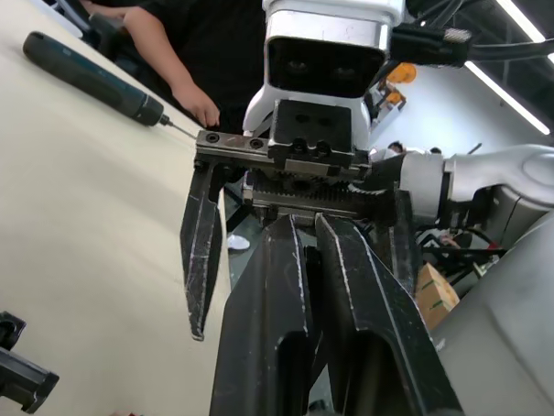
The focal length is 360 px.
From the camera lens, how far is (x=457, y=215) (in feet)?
0.966

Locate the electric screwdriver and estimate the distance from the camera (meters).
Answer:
(94, 77), 0.449 meters

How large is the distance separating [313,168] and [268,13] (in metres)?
0.056

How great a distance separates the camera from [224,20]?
3.130 ft

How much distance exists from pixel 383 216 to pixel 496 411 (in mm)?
148

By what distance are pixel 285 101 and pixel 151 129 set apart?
42.2cm

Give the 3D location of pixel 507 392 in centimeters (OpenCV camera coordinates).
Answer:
(13.2, 10.5, 20.7)

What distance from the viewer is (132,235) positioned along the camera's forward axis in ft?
1.047

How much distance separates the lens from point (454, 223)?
297 millimetres

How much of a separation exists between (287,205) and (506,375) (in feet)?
0.565

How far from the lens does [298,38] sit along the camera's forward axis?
103mm

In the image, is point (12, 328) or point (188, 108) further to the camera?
point (188, 108)

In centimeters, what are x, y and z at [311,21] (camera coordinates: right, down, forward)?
(1.0, -5.3, 10.3)

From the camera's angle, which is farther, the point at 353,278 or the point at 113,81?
the point at 113,81

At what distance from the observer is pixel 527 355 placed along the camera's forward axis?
207 millimetres

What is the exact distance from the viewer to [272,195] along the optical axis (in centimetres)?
15.9

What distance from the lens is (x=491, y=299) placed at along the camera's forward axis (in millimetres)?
245

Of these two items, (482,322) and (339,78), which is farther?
(482,322)
